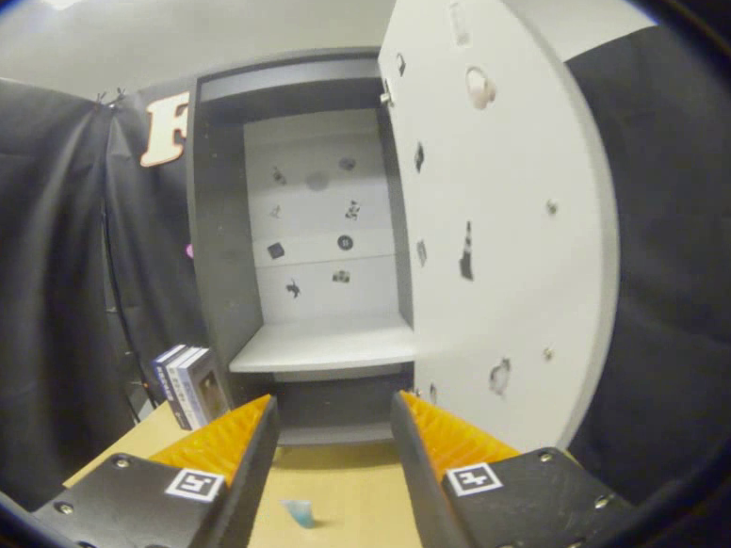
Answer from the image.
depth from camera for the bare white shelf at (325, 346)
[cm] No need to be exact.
55
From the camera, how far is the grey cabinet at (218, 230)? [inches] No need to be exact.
20
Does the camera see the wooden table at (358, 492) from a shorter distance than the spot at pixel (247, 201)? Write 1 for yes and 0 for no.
1
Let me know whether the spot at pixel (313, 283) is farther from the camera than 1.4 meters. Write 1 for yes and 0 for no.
0
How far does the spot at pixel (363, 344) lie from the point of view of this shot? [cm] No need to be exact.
56
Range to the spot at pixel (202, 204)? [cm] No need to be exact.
43
